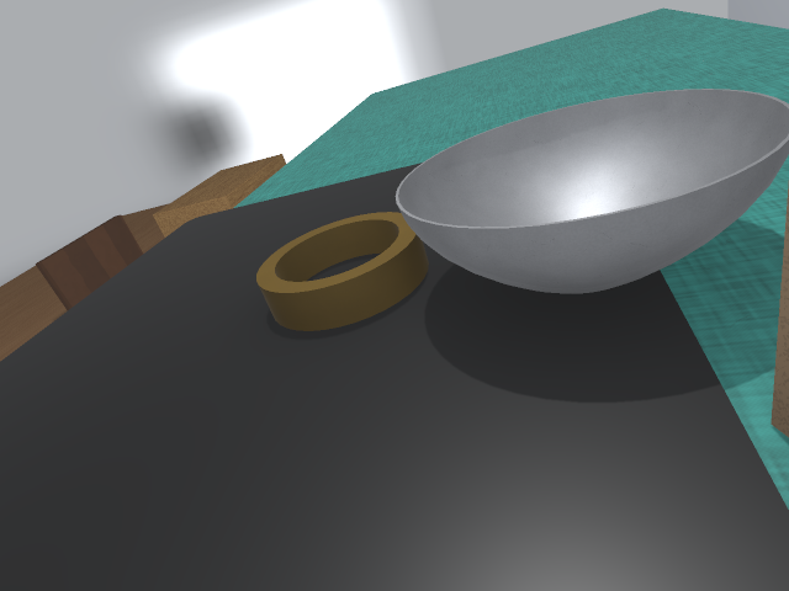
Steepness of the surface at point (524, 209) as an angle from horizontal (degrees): 39
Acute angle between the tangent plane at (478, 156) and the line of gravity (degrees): 22
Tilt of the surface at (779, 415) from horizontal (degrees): 90
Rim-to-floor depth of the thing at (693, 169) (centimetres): 5
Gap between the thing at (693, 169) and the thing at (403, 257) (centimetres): 2
